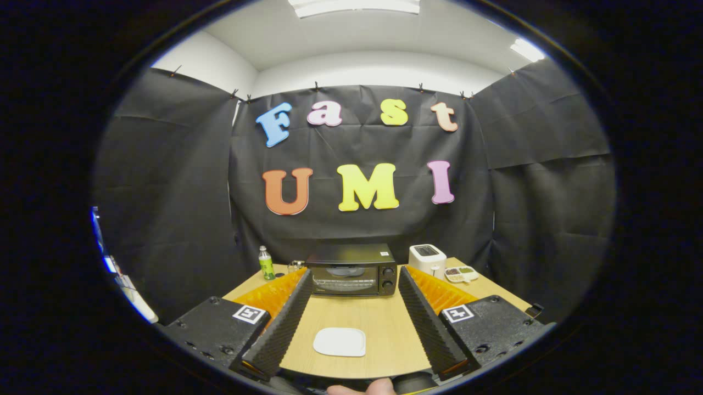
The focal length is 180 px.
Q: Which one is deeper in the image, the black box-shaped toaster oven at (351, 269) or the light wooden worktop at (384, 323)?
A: The black box-shaped toaster oven.
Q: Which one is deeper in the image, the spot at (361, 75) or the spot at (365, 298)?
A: The spot at (361, 75).
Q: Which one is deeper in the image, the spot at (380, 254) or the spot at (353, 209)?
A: The spot at (353, 209).
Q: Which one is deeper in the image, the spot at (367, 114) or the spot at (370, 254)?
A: The spot at (367, 114).
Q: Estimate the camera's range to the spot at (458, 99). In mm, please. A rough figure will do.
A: 1065 millimeters.
